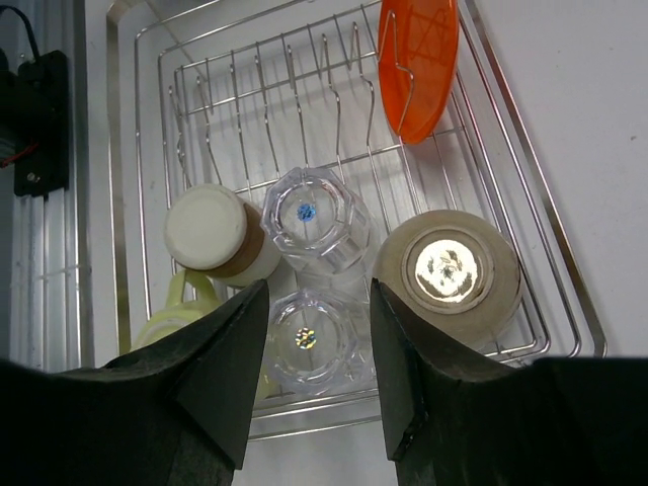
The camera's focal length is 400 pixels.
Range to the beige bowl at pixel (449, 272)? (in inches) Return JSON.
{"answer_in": 10.4}

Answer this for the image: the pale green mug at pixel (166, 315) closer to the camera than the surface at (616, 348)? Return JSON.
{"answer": true}

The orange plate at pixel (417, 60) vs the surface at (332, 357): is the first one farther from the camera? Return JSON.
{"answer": true}

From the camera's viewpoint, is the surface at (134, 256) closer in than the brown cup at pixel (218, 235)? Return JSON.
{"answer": false}

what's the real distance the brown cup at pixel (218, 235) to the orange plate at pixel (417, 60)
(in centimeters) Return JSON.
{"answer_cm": 20.5}

